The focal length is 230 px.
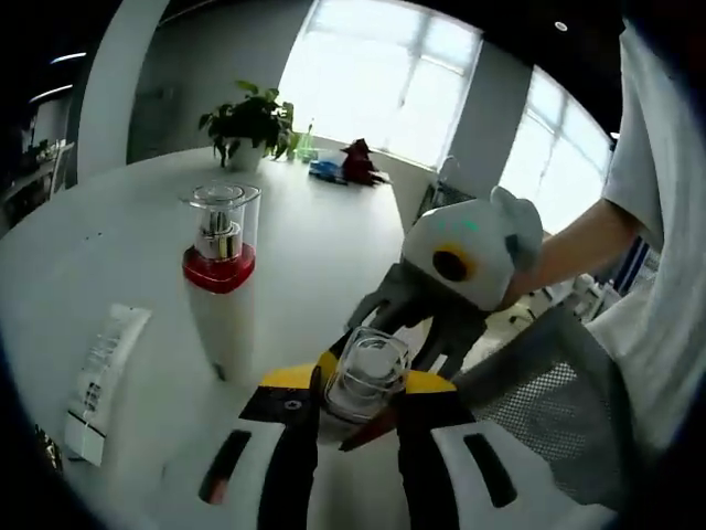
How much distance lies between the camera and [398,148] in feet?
6.89

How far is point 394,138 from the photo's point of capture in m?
2.05

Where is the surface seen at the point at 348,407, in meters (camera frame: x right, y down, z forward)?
(-0.005, 0.068, 0.096)

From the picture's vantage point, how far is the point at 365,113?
193.4 cm

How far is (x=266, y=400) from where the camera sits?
7.8 centimetres

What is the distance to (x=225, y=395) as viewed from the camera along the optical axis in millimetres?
156

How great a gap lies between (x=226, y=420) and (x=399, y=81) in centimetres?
253.5

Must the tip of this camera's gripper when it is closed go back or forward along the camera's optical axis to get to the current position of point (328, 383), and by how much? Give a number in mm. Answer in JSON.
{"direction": "back", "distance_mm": 21}

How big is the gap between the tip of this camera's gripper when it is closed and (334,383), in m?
0.03

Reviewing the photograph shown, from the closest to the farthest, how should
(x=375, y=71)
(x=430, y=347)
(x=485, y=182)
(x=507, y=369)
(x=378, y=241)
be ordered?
(x=430, y=347)
(x=507, y=369)
(x=378, y=241)
(x=375, y=71)
(x=485, y=182)

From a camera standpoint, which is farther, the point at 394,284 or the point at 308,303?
the point at 308,303

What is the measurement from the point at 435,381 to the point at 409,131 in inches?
93.98

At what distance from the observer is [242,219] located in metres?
0.11

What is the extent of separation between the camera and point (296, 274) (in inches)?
13.16

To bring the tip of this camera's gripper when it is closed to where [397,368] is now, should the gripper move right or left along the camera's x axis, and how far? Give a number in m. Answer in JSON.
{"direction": "right", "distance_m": 0.021}

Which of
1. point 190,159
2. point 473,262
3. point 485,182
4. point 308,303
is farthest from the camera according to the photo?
point 485,182

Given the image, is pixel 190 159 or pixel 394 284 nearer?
pixel 394 284

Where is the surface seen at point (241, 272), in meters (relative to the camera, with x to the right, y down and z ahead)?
(-0.063, 0.004, 0.114)

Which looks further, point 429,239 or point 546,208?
point 546,208

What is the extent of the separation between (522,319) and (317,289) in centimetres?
261.3

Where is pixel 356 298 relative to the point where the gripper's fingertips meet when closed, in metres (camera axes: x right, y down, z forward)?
(0.000, -0.003, 0.205)

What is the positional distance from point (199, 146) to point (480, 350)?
136.15 inches

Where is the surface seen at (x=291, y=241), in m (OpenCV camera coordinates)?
(-0.120, -0.044, 0.411)

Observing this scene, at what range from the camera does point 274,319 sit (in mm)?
250

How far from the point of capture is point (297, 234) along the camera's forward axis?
440mm

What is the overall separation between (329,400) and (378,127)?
2.38 meters

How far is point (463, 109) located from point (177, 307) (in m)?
2.52
